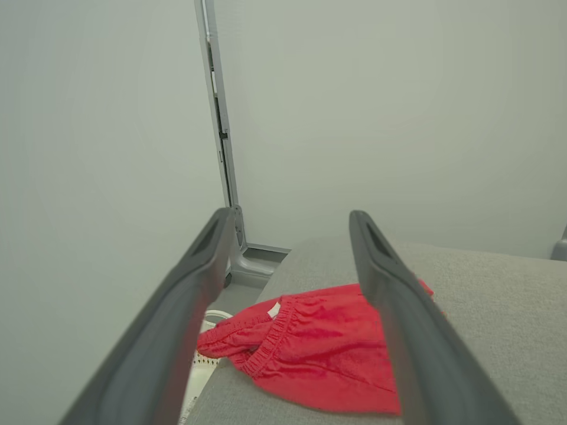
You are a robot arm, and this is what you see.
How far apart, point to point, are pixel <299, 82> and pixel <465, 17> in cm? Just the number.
41.0
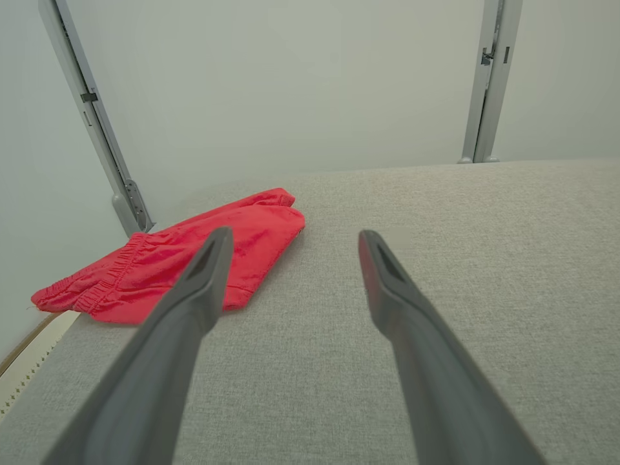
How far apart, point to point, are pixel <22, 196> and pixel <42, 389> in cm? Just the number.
48.0
